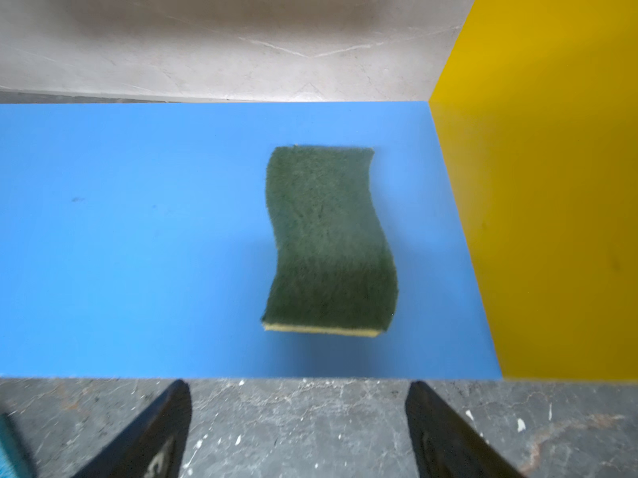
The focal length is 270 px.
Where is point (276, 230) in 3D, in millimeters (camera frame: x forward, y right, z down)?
(153, -25, -5)

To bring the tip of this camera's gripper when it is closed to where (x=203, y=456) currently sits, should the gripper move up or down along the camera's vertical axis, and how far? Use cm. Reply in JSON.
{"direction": "down", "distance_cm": 13.8}

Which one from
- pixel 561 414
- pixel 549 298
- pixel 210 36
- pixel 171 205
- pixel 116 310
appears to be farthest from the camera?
pixel 210 36

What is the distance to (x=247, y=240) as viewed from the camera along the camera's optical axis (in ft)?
0.571

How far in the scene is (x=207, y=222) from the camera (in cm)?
17.8

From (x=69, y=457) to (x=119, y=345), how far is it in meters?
0.198

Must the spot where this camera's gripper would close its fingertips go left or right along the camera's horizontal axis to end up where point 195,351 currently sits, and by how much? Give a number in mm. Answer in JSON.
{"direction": "left", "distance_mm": 64}

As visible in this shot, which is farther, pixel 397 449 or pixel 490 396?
pixel 490 396

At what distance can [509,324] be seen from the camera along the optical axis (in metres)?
0.146

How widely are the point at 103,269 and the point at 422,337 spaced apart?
198 mm

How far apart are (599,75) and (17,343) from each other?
29.7cm

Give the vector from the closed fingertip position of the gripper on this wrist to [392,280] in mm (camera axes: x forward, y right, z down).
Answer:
(52, 44, -30)

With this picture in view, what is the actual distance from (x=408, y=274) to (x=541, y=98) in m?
0.101

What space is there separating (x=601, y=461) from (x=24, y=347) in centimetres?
46.2

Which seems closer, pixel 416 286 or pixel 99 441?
pixel 416 286

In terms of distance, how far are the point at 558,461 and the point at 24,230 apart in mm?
470

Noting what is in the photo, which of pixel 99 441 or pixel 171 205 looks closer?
pixel 171 205

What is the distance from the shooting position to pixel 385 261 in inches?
5.87

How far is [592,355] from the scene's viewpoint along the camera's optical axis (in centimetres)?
10.7

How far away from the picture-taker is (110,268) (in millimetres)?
162

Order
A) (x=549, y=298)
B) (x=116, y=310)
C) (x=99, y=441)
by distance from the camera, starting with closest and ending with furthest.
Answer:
(x=549, y=298) < (x=116, y=310) < (x=99, y=441)

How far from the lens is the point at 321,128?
21.6cm

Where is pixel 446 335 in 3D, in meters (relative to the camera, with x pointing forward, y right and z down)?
(0.158, 0.072, 0.052)

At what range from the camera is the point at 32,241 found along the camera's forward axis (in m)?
0.165

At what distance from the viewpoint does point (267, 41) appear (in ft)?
1.203

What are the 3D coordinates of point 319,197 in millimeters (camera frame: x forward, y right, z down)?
(161, -1, -23)

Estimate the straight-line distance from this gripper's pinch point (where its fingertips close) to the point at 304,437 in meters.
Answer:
0.201
